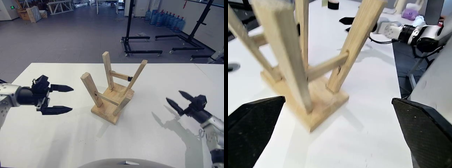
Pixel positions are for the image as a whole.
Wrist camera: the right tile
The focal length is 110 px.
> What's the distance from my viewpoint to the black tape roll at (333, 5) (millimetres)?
Roughly 897 millimetres
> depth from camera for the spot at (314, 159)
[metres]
Roughly 0.209 metres
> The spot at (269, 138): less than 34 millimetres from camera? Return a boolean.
False
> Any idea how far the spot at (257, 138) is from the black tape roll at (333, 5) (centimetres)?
Roughly 105.1 centimetres
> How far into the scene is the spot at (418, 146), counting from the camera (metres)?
Roughly 0.062 metres
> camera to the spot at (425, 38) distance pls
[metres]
Roughly 0.392 metres
